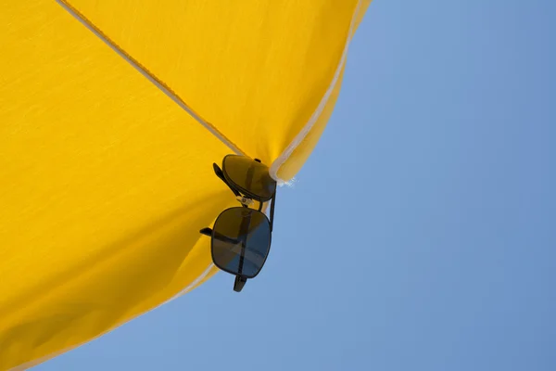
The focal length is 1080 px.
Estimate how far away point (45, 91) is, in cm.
95.8
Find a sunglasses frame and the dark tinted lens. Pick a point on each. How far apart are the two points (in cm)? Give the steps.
Sunglasses frame: pixel (244, 203), depth: about 91.9 cm
Dark tinted lens: pixel (241, 241), depth: about 91.7 cm
Gap in the image plane: about 3.2 cm
Depth gap = 91.9 - 91.7 = 0.2 cm
Distance = sqrt(gap in the image plane^2 + depth gap^2) = sqrt(3.2^2 + 0.2^2) = 3.2 cm
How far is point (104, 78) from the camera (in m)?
0.953
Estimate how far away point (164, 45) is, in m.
0.903
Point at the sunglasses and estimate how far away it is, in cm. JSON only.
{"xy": [243, 220], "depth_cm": 91.7}
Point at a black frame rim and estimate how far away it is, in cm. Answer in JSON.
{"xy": [214, 238], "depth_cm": 91.3}
